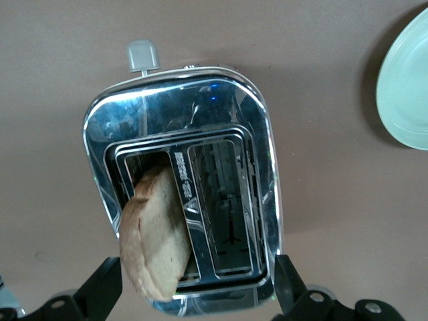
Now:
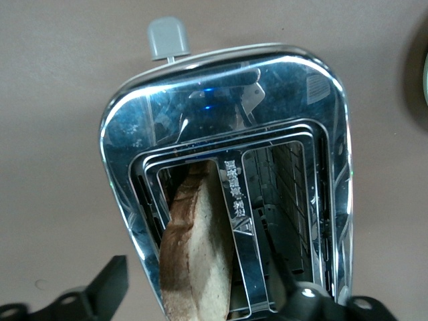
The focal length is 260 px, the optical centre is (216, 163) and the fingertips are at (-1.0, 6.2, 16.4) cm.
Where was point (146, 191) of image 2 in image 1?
[118, 173]
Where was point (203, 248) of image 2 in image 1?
[158, 219]
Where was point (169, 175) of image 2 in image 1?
[139, 162]
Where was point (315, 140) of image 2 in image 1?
[246, 140]
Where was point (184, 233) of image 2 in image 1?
[141, 204]
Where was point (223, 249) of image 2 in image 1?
[182, 226]
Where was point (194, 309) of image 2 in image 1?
[143, 260]
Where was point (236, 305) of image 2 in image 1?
[190, 272]
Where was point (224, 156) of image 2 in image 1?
[174, 148]
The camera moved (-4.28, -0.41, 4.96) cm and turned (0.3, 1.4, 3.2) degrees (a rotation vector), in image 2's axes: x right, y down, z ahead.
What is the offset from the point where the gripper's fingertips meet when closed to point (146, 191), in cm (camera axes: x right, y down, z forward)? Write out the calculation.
In image 1: (118, 173)
Lens distortion: small
With the camera's turn undone = (118, 173) rotated by (-0.3, -1.4, -3.2) degrees = (111, 180)
Parallax in x = 111 - 146 = -35 px
Pixels from centre = 111 - 216 = -105 px
Depth = (focal length × move right - pixels from centre × move ahead) / parallax = (260 × (-4.28) - (-105) × 4.96) / (-35) = (-1112.8 - (-520.8)) / (-35) = -592 / (-35) = 16.9 cm
Right of the camera = (x - centre x) × depth / focal length = (146 - 216) × 16.9 / 260 = -4.5 cm
Down from the camera = (y - centre y) × depth / focal length = (191 - 163) × 16.9 / 260 = 1.8 cm
Offset = (right, down, depth) - fingertips = (-4.5, 1.8, 16.9) - (-1.0, 6.2, 16.4) = (-3.5, -4.4, 0.5) cm
Between the fingers? no
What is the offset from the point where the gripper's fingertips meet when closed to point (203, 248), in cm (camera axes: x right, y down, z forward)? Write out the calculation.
In image 1: (158, 219)
Lens distortion: small
With the camera's turn undone = (158, 219) rotated by (-0.3, -1.4, -3.2) degrees = (155, 224)
Parallax in x = 155 - 203 = -48 px
Pixels from centre = 155 - 216 = -61 px
Depth = (focal length × move right - pixels from centre × move ahead) / parallax = (260 × (-4.28) - (-61) × 4.96) / (-48) = (-1112.8 - (-302.56)) / (-48) = -810.24 / (-48) = 16.9 cm
Right of the camera = (x - centre x) × depth / focal length = (203 - 216) × 16.9 / 260 = -0.8 cm
Down from the camera = (y - centre y) × depth / focal length = (248 - 163) × 16.9 / 260 = 5.5 cm
Offset = (right, down, depth) - fingertips = (-0.8, 5.5, 16.9) - (-1.0, 6.2, 16.4) = (0.2, -0.7, 0.5) cm
Between the fingers? yes
